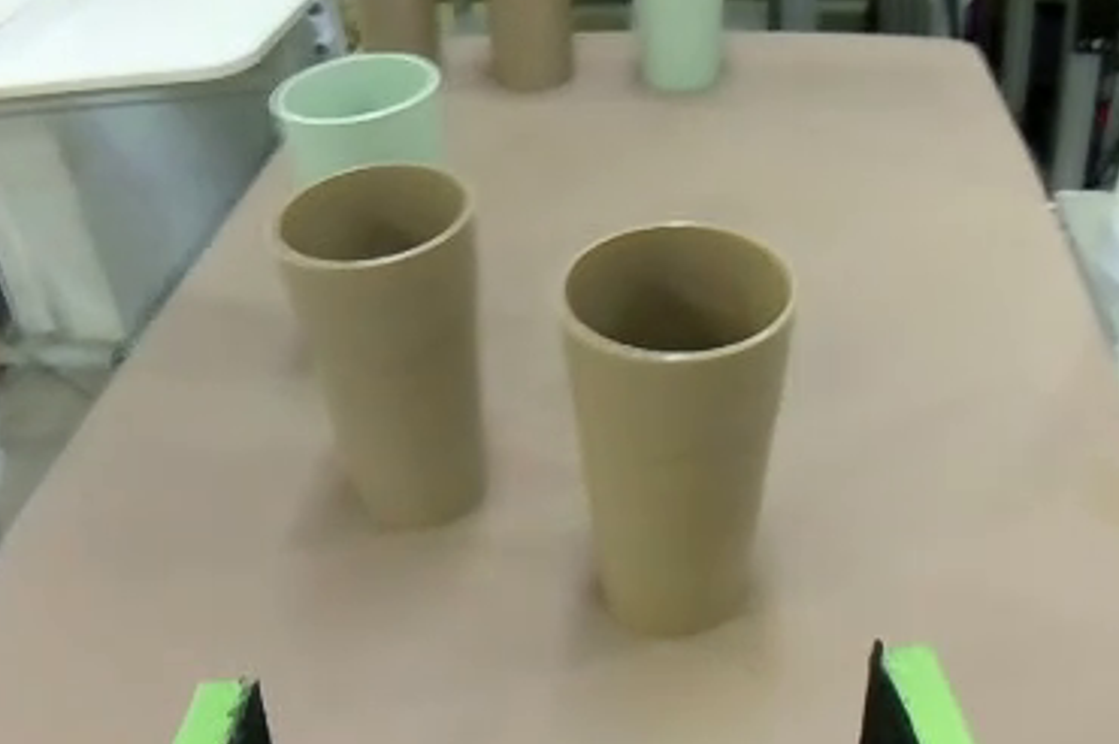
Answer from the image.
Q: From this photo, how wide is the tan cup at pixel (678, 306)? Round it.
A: 3 in
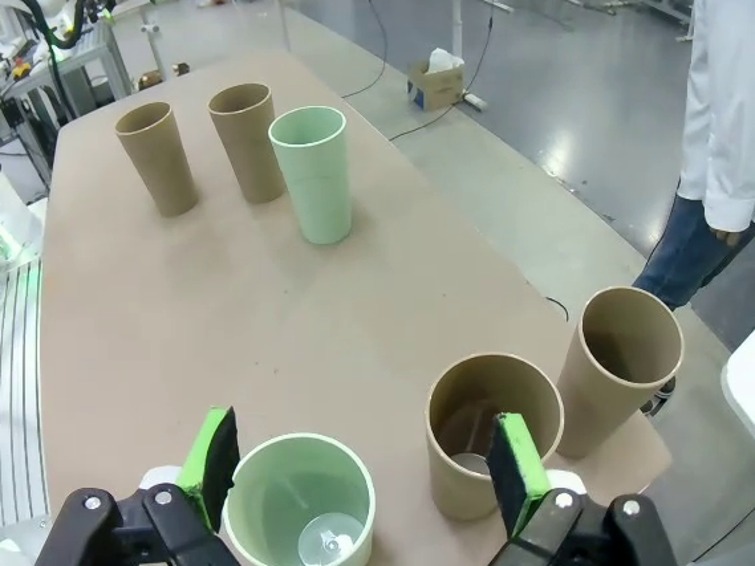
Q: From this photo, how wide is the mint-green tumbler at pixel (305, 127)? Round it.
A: 3 in
